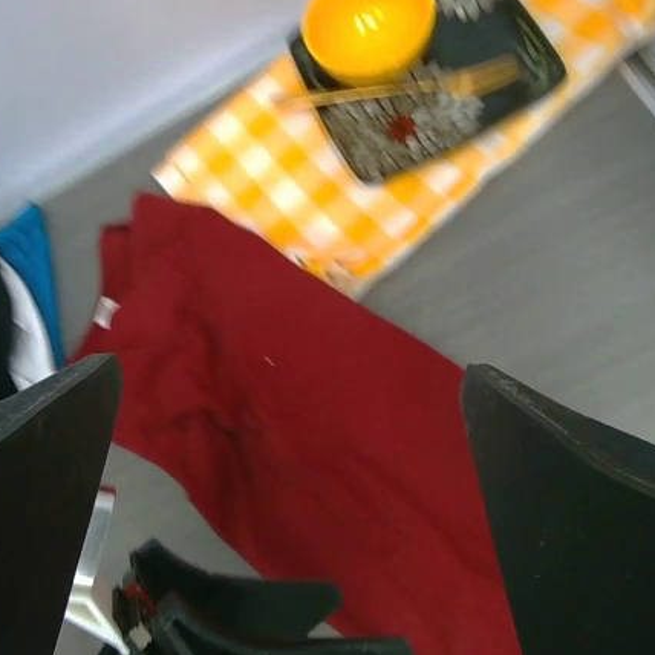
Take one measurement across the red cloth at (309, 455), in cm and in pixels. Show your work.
Physical span ≈ 21.7 cm
Opposite edges: (245, 556), (393, 326)
Span in pixels = sqrt((393 - 245)^2 + (556 - 326)^2) = 274 px
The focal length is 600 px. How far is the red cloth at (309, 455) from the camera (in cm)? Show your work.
Depth = focal length * physical span / span in pixels = 600 * 21.7 / 274 = 47.5 cm
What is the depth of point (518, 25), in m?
0.507
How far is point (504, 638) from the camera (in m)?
0.404
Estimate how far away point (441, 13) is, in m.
0.542
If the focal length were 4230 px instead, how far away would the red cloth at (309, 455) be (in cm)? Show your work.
Depth = focal length * physical span / span in pixels = 4230 * 21.7 / 274 = 335.0 cm
